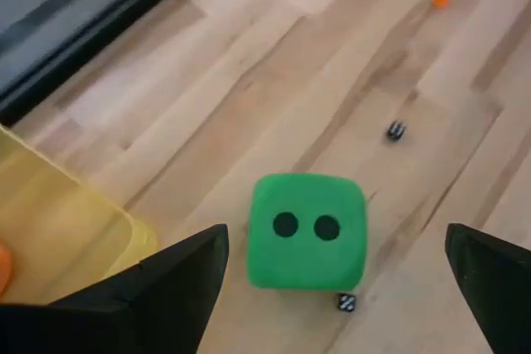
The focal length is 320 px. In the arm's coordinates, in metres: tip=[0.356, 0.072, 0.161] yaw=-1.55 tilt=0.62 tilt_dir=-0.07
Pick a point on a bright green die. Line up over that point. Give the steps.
Bright green die: at (306, 252)
Spot straight below the gripper: (318, 250)
Offset right in the picture ~ -0.007 m
Offset up in the picture ~ -0.001 m
Picture right, in the arm's axes = (cos(yaw), sin(yaw)) = (cos(-1.55), sin(-1.55)) = (0.021, -1.000)
Picture up, in the arm's axes = (-sin(yaw), cos(yaw)) = (1.000, 0.021)
Move = offset right * picture right + offset up * picture up = -0.007 * (0.021, -1.000) + (-0.001) * (1.000, 0.021) = (-0.001, 0.007) m
New position = tip + move = (0.356, 0.072) + (-0.001, 0.007) = (0.355, 0.079) m
Length of the move = sqrt((-0.001)**2 + 0.007**2) = 0.007 m
Lined up already (within 0.02 m)? 0.007 < 0.02, so yes
